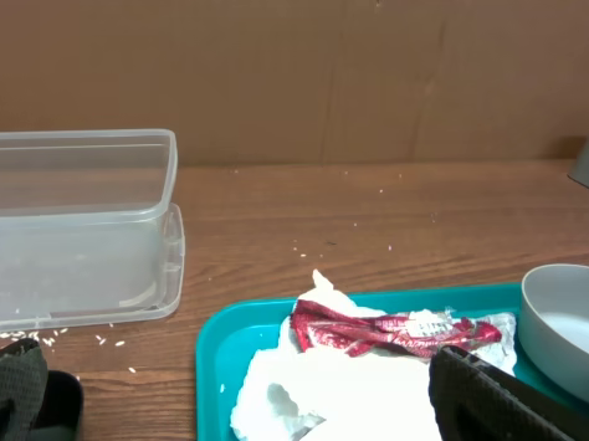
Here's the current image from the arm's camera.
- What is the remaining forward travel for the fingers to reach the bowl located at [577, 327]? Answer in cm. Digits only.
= 18.3
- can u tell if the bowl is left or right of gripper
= right
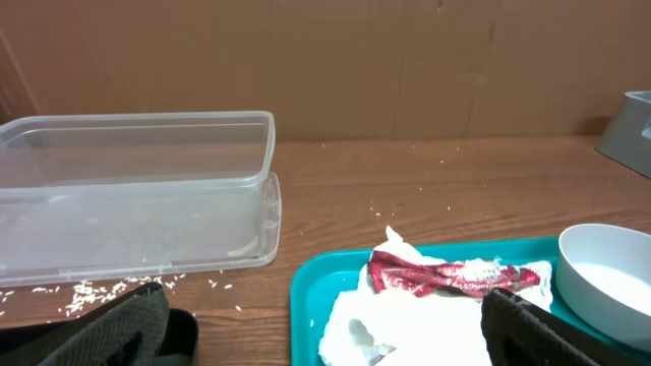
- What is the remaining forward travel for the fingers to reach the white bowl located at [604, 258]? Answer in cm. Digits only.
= 19.1
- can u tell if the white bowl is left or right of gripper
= right
